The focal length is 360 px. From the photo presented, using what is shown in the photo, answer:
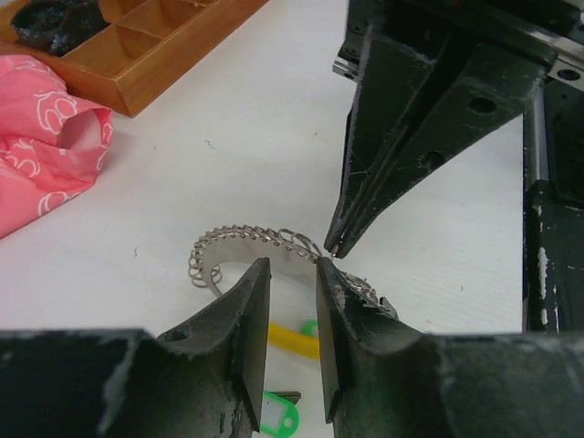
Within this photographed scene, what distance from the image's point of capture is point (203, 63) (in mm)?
458

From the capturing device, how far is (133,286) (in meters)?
0.281

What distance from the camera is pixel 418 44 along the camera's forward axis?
9.6 cm

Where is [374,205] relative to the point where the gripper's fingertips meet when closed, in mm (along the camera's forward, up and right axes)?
(7, 25, 36)

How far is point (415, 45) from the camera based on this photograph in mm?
96

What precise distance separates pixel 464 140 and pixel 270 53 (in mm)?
409

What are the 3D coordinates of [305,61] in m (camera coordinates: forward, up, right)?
(0.454, 0.200, 0.010)

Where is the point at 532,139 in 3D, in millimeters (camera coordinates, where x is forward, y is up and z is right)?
(362, 81, 241)

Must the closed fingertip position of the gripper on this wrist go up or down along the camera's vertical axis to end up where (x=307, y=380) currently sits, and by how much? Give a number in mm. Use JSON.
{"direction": "down", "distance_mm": 90}

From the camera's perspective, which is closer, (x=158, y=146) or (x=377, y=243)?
(x=377, y=243)

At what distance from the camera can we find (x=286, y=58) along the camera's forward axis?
1.506 feet

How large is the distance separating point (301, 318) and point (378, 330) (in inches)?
7.64

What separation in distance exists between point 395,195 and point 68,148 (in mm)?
320

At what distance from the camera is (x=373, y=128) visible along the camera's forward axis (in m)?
0.132

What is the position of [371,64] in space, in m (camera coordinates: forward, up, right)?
(0.107, 0.046, 0.022)

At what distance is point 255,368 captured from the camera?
97 millimetres

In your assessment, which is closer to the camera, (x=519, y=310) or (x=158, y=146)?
(x=519, y=310)

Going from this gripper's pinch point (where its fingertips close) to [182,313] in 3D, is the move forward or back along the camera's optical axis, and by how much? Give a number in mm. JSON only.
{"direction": "forward", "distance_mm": 119}

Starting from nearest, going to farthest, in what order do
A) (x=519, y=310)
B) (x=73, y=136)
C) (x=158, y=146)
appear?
(x=519, y=310)
(x=73, y=136)
(x=158, y=146)

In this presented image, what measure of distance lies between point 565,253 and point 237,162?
0.297 metres

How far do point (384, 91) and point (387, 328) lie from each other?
0.248 feet

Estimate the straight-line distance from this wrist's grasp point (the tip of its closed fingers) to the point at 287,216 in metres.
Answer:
0.168

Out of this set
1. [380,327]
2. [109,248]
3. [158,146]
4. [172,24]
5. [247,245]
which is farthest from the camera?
[172,24]

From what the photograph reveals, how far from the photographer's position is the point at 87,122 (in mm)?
328

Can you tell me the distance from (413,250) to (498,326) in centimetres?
8.1

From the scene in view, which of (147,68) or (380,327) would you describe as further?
(147,68)

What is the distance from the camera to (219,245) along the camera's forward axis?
0.786 ft
